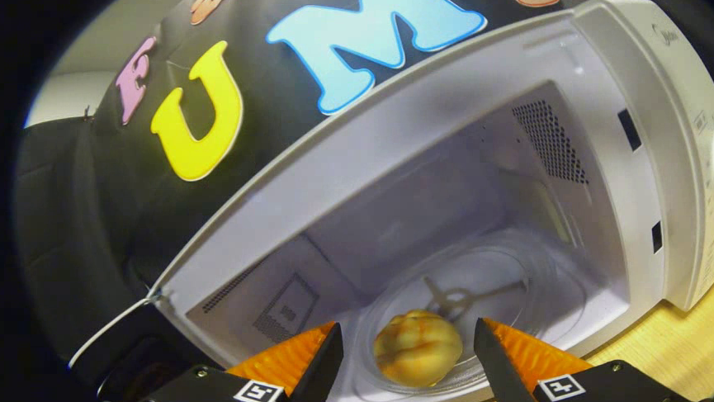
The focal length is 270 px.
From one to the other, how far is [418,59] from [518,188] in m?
0.30

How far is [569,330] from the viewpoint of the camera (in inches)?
4.88

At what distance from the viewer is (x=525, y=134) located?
0.16 metres

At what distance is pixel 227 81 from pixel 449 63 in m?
0.55

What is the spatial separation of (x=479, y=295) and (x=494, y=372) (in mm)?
156

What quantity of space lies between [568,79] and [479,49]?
0.137 feet

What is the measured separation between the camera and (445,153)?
0.33 metres

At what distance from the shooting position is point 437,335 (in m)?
0.16

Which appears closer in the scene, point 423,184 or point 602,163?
point 602,163

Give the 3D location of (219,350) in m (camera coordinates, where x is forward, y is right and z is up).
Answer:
(0.140, -0.100, -0.111)

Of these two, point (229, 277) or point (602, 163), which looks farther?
point (229, 277)

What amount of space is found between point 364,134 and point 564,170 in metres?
0.12

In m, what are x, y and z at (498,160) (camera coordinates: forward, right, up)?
(0.251, 0.144, 0.051)

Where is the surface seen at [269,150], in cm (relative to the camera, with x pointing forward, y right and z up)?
(48.4, -16.7, 10.8)

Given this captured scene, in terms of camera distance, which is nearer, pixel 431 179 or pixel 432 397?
pixel 432 397

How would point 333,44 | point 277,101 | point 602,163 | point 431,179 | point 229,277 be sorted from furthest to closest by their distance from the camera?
point 277,101 > point 333,44 > point 431,179 > point 229,277 > point 602,163

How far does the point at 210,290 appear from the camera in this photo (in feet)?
0.43

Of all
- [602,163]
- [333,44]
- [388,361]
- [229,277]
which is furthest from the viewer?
[333,44]

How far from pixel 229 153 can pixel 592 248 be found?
584mm

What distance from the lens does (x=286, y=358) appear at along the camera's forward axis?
0.10 m

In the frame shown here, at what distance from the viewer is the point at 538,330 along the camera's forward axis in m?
0.15

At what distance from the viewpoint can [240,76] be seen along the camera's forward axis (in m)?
0.47

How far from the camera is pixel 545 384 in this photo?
0.05 metres
